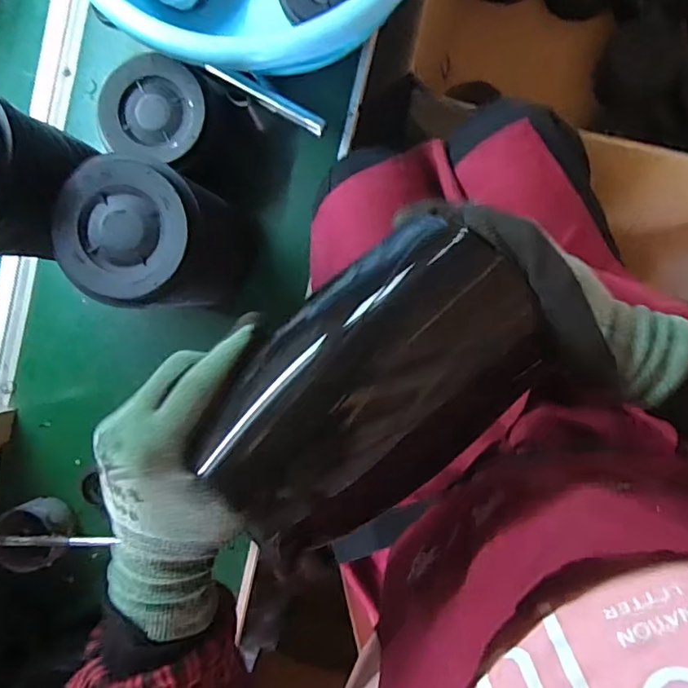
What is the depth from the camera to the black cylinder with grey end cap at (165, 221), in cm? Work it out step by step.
Opposite edges: (51, 233), (254, 234)
Actual size across the line of sight: about 19.7 cm
Size in pixels = sqrt((254 - 51)^2 + (234 - 233)^2) = 203 px
Focal length: about 540 px
Depth = focal length * actual size / size in pixels = 540 * 19.7 / 203 = 52.4 cm
